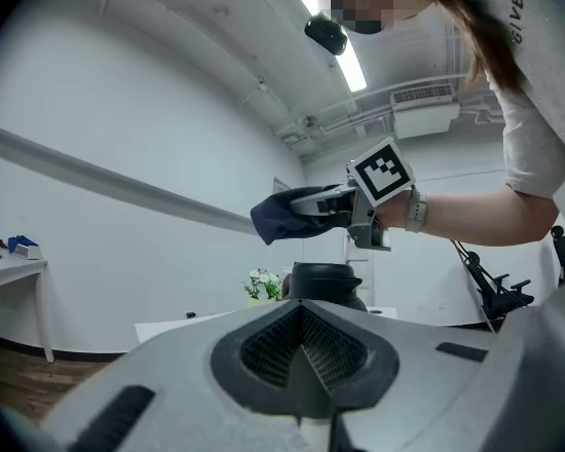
distance from camera to pixel (384, 284)? -> Seen from the camera, pixel (384, 284) lies at a depth of 1.9m.
distance from camera to pixel (245, 302)? -> Seen from the camera, pixel (245, 302) lies at a depth of 1.8m.
distance from camera to pixel (205, 184)? -> Seen from the camera, pixel (205, 184) lies at a depth of 1.5m.
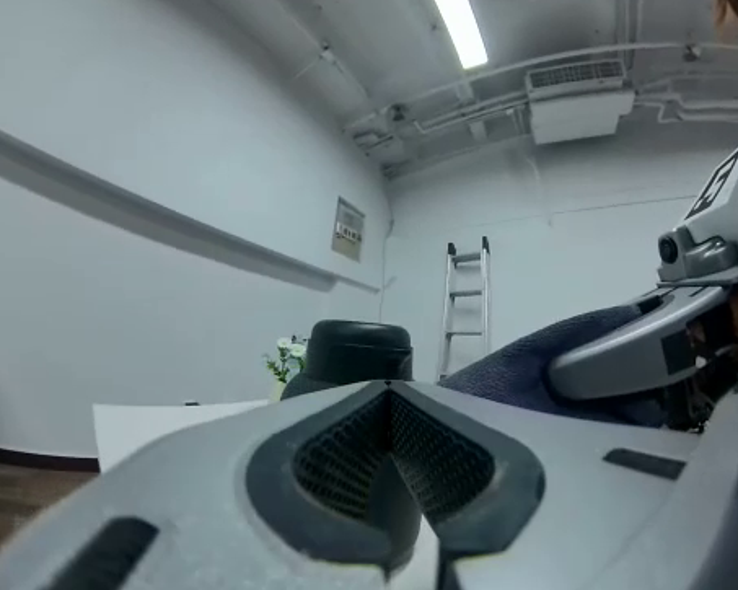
distance from camera to pixel (476, 77)? -> Seen from the camera, pixel (476, 77) lies at a depth of 1.5m.
distance from camera to pixel (559, 147)? -> Seen from the camera, pixel (559, 147) lies at a depth of 1.9m.
distance from camera to pixel (424, 62)? -> Seen from the camera, pixel (424, 62) lies at a depth of 1.6m.
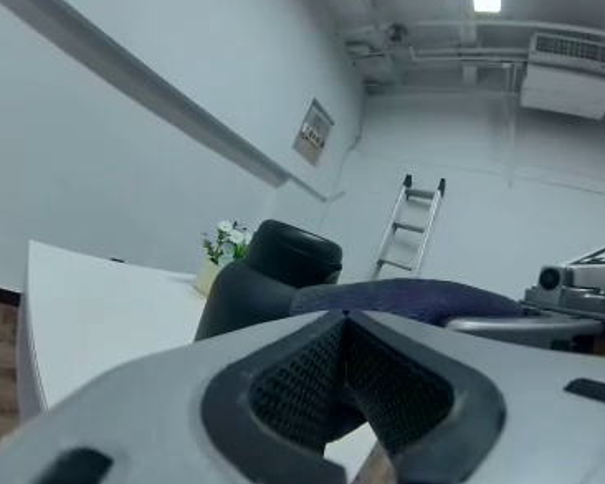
distance from camera to pixel (407, 256)? -> Seen from the camera, pixel (407, 256) lies at a depth of 2.3m.
distance from camera to pixel (483, 189)? -> Seen from the camera, pixel (483, 189) lies at a depth of 2.0m.
distance from camera to pixel (347, 179)? -> Seen from the camera, pixel (347, 179) lies at a depth of 2.8m.
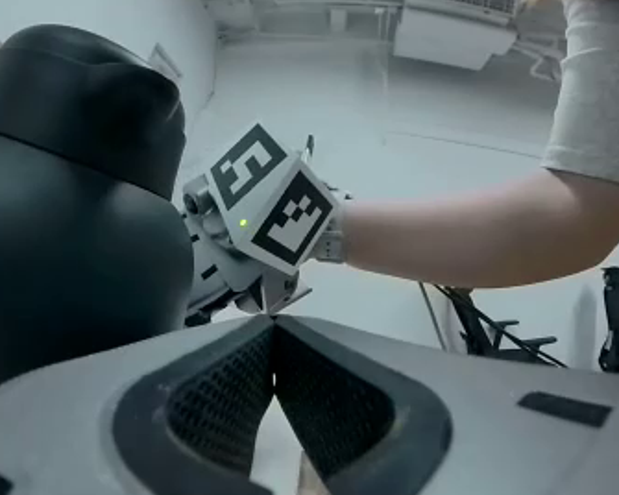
distance from camera to pixel (401, 126)? -> Seen from the camera, pixel (401, 126) lies at a depth of 2.4m.
distance from camera to pixel (303, 96)? -> Seen from the camera, pixel (303, 96) lies at a depth of 2.4m.
distance from camera to pixel (483, 72)? -> Seen from the camera, pixel (483, 72) lies at a depth of 2.4m.
